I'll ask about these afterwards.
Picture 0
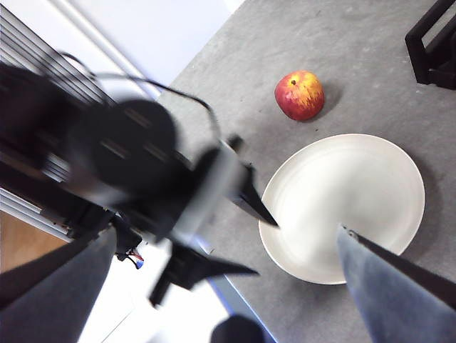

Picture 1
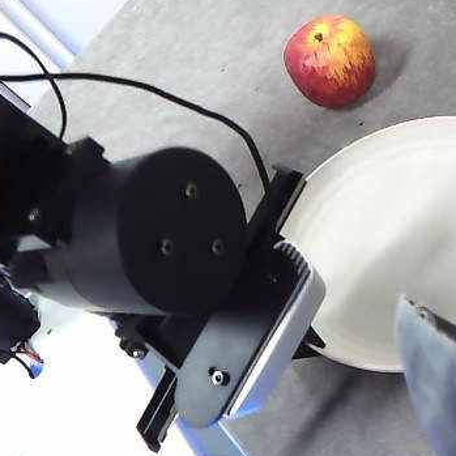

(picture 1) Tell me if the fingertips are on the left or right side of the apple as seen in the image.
Left
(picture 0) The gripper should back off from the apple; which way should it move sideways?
Left
